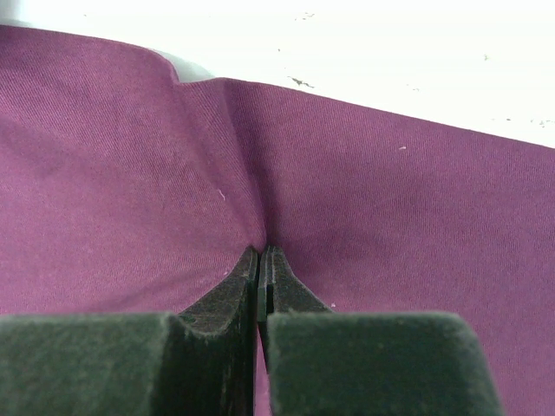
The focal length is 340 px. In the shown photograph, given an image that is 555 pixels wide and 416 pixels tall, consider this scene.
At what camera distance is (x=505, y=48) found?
0.118 meters

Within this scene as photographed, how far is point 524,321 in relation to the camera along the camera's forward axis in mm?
154

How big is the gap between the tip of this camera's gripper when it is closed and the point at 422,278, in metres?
0.072

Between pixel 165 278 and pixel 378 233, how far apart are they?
0.096 metres

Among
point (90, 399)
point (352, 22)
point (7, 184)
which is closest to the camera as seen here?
point (90, 399)

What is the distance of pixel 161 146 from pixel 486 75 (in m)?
0.124

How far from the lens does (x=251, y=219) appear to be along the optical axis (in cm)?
14.1

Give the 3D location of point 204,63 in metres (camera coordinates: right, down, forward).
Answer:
(-0.027, -0.052, 0.121)

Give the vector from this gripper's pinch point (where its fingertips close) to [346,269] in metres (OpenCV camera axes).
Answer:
(0.037, 0.008, 0.003)

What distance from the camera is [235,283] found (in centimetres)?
9.9

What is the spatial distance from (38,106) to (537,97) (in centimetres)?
18.8

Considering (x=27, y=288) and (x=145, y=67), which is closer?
(x=145, y=67)

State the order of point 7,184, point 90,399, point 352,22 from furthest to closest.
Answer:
point 7,184 > point 352,22 > point 90,399

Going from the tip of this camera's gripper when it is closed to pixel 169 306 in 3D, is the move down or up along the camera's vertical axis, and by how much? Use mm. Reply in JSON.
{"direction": "down", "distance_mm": 27}

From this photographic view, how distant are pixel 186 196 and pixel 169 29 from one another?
0.062 m

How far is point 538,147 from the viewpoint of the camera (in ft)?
0.422

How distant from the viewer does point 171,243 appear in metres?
0.148

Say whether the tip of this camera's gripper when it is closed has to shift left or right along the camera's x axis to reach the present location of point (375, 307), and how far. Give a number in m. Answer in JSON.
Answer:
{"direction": "right", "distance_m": 0.051}

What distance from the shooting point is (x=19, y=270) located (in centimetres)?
15.7

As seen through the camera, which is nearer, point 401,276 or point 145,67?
point 145,67

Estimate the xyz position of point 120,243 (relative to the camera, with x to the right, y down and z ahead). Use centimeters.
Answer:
(-7.0, 1.5, 15.0)

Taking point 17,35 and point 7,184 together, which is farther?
point 7,184

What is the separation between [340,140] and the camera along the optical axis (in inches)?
5.20

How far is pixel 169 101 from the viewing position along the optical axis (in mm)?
129

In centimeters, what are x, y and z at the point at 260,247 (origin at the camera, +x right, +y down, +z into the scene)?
(-0.8, 1.6, 14.5)

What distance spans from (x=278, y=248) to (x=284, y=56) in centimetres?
7.2
